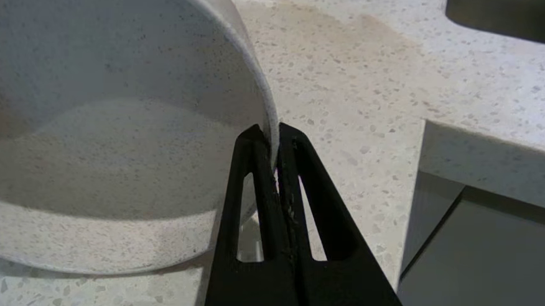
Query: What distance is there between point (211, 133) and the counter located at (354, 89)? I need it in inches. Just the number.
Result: 4.1
